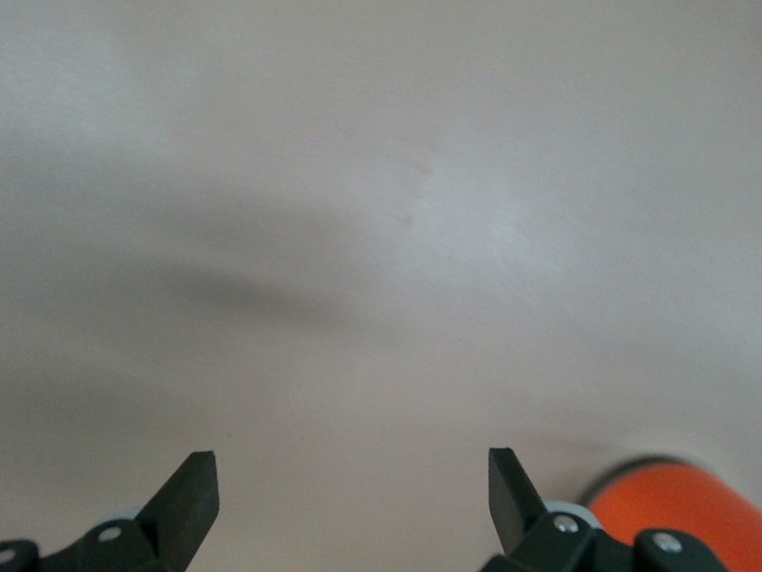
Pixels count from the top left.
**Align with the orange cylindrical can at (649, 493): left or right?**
right

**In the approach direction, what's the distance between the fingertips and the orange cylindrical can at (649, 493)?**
approximately 23.0 centimetres

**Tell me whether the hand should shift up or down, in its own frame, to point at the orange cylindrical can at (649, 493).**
down

